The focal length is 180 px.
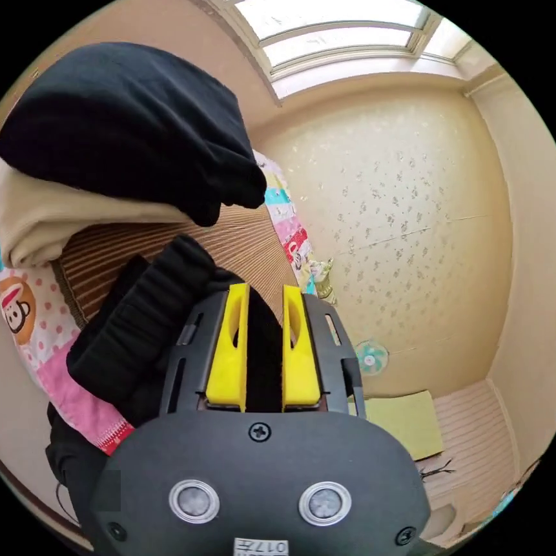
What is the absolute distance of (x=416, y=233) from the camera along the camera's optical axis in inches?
64.07

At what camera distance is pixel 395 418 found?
1.907 metres

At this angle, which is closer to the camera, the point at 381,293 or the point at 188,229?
the point at 188,229

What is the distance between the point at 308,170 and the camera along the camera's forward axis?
5.726 ft

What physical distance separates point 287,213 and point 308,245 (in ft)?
1.751

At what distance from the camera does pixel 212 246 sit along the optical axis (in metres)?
0.486

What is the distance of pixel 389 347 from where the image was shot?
2.114 metres

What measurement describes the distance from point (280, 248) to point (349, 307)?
147.1 cm

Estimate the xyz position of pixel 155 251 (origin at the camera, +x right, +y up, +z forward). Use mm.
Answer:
(-234, 54, 300)

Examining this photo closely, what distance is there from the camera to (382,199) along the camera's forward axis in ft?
5.366

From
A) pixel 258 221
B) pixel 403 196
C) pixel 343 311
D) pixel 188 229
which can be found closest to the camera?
pixel 188 229

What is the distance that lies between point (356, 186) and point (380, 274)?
0.994 meters

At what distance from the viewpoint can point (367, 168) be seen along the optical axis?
157.1 centimetres

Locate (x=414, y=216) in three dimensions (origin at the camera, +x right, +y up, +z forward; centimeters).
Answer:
(147.3, 68.4, 157.7)

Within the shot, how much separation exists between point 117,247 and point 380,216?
2.084m

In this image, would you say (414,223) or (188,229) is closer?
(188,229)

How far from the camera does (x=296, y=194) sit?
73.17 inches

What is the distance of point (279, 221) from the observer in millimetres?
1188

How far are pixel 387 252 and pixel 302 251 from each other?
101.6cm

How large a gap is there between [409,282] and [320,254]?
111.3 cm

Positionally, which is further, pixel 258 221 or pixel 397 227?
pixel 397 227

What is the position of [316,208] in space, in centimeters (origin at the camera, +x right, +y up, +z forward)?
(41.0, 74.1, 185.5)

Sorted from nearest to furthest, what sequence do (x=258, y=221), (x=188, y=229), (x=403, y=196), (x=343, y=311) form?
1. (x=188, y=229)
2. (x=258, y=221)
3. (x=403, y=196)
4. (x=343, y=311)
